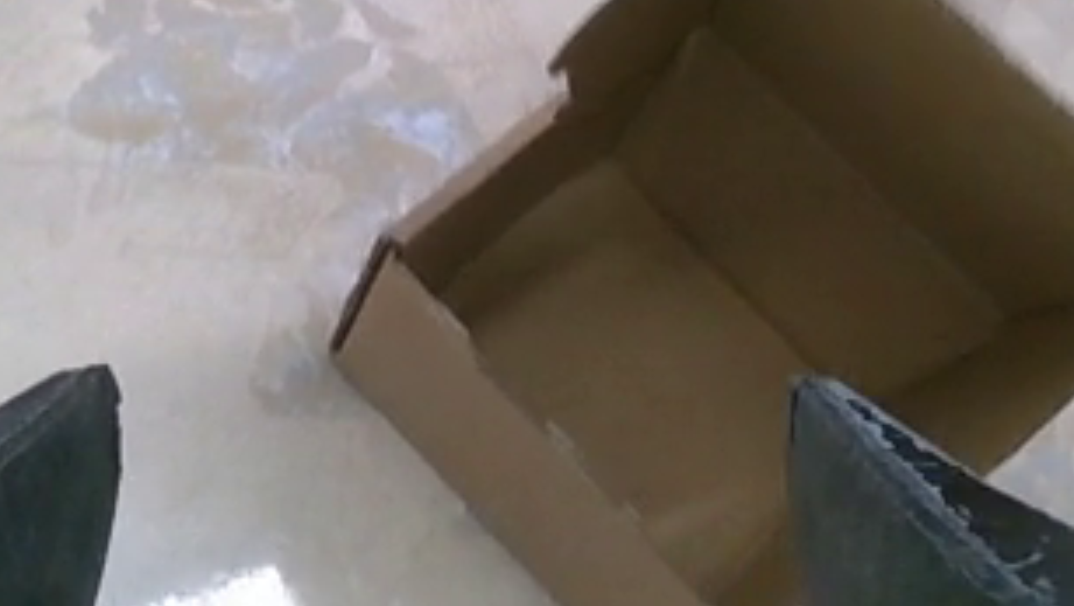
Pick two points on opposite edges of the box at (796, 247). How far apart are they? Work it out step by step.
Real size ≈ 14.8 cm
Endpoints: (510, 547), (992, 44)
Size in pixels = √((992 − 510)² + (547 − 44)²) = 697 px
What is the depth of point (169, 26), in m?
0.355
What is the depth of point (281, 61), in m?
0.361
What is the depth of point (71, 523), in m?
0.132
